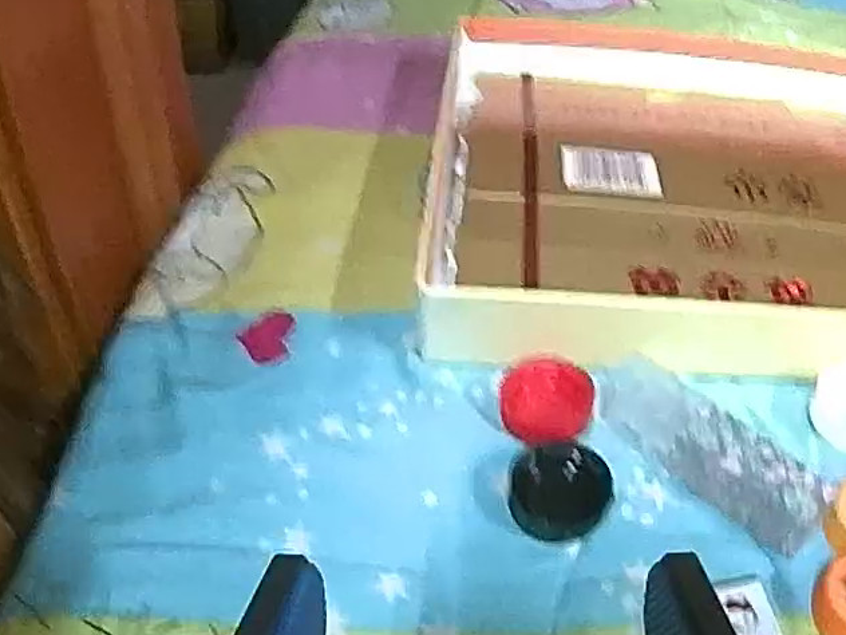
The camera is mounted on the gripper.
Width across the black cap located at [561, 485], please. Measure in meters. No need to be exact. 0.03 m
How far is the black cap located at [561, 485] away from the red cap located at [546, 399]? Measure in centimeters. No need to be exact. 3 cm
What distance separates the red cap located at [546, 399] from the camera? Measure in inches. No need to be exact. 10 in
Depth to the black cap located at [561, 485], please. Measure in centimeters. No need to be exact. 23 cm
